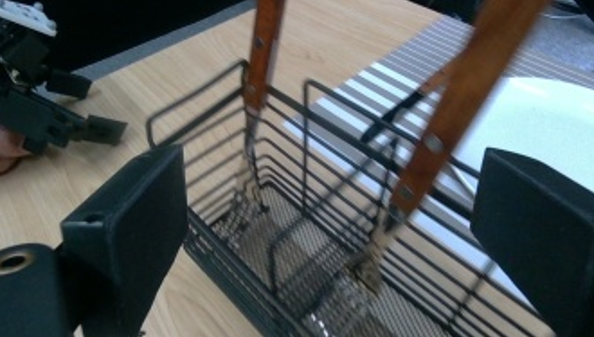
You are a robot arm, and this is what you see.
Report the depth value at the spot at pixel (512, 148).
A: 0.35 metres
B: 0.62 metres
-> A
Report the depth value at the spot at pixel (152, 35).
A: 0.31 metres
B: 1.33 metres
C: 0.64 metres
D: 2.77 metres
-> B
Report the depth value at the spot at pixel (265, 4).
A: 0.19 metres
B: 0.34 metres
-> A
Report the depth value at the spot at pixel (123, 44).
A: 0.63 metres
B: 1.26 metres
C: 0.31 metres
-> B
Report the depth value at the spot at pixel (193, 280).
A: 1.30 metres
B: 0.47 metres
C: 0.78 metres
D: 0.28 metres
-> D
